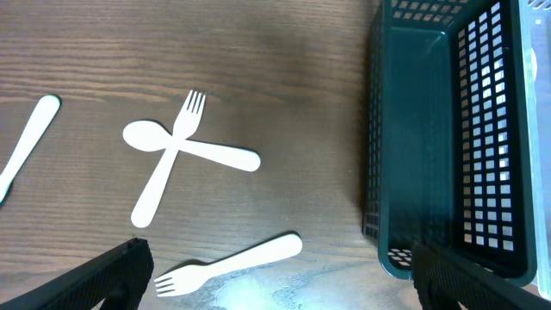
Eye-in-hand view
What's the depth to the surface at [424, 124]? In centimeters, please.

About 33.0 cm from the camera.

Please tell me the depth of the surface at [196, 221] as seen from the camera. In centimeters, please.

That's 30.5 cm.

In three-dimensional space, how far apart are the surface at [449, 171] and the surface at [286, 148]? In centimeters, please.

Roughly 19.1 cm.

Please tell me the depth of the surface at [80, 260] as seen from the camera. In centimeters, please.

Roughly 29.5 cm.

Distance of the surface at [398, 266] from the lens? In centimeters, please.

22.6 cm from the camera.

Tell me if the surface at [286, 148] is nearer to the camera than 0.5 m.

yes

